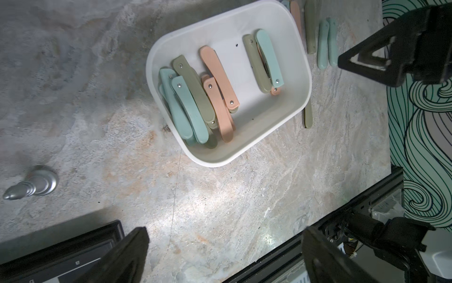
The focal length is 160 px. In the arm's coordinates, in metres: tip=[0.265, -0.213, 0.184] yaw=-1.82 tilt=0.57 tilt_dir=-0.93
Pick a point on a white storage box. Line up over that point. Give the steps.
White storage box: at (264, 111)
Going straight down, the gripper lands at: (182, 173)
Gap right in the picture ≈ 0.156 m
Gap up in the picture ≈ 0.102 m
Picture right, in the arm's axes = (cos(yaw), sin(yaw)) = (cos(-1.82), sin(-1.82)) = (-0.247, -0.969)
Picture up, in the arm's axes = (-sin(yaw), cos(yaw)) = (0.969, -0.247)
Move = gap right × picture right + gap up × picture up = 0.156 × (-0.247, -0.969) + 0.102 × (0.969, -0.247) = (0.060, -0.176) m
New position = tip + move = (0.265, -0.213) + (0.060, -0.176) = (0.325, -0.389) m
Distance to move = √(0.060² + (-0.176)²) = 0.186 m
Lined up before moving (within 0.02 m)? 0.186 ≥ 0.02, so no
